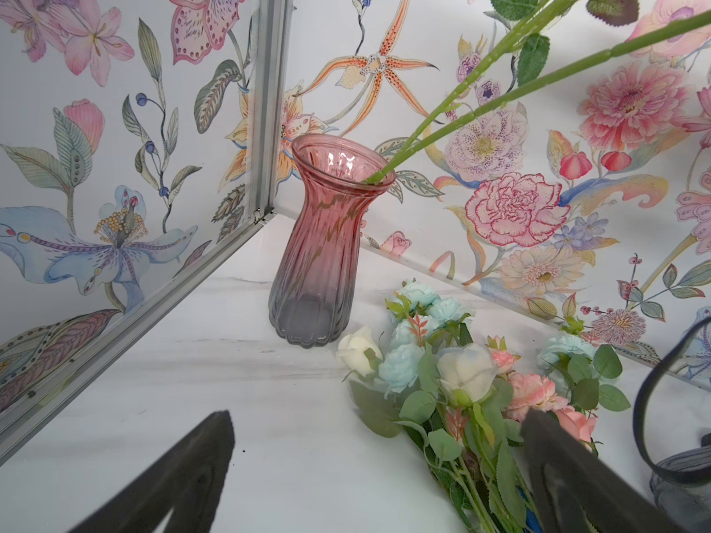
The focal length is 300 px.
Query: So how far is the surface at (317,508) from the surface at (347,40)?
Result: Approximately 53.6cm.
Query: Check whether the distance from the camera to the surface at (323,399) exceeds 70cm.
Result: No.
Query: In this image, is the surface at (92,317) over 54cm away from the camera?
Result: No.
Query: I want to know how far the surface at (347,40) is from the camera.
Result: Approximately 43.7cm.
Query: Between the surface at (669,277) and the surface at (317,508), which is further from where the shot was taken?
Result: The surface at (669,277).
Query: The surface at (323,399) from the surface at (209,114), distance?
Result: Approximately 37.1cm.
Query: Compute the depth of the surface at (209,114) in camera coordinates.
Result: Approximately 41.0cm.
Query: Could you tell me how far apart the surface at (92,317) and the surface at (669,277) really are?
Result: Approximately 83.5cm.
